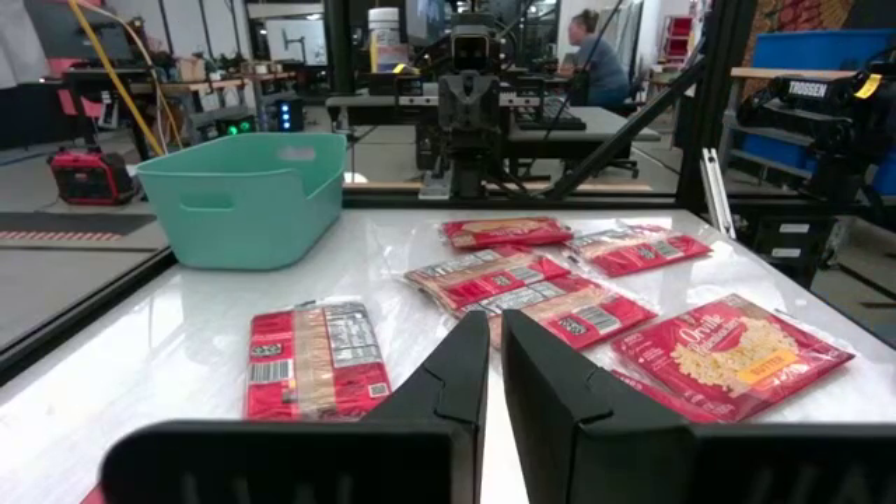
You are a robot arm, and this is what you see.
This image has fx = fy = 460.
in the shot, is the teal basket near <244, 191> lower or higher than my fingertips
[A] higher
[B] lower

[A]

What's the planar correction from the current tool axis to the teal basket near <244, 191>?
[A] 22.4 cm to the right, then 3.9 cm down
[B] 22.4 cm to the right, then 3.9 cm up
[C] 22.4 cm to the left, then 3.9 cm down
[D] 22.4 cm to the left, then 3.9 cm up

[C]

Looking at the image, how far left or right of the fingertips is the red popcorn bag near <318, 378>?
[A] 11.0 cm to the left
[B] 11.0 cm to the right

[A]

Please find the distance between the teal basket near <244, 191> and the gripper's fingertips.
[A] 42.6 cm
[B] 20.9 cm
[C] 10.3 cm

[A]

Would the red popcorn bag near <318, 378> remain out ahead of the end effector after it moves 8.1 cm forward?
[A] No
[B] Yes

[B]

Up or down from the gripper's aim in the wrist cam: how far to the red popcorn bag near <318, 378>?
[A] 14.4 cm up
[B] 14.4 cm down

[B]

